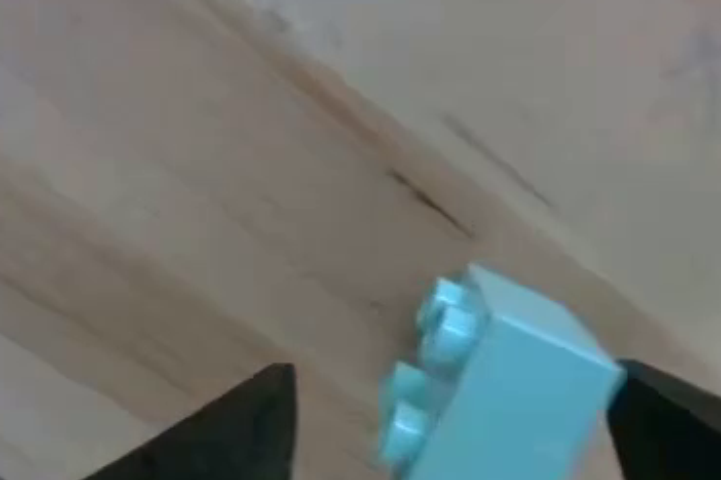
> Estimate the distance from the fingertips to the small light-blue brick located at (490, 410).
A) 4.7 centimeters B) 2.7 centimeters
B
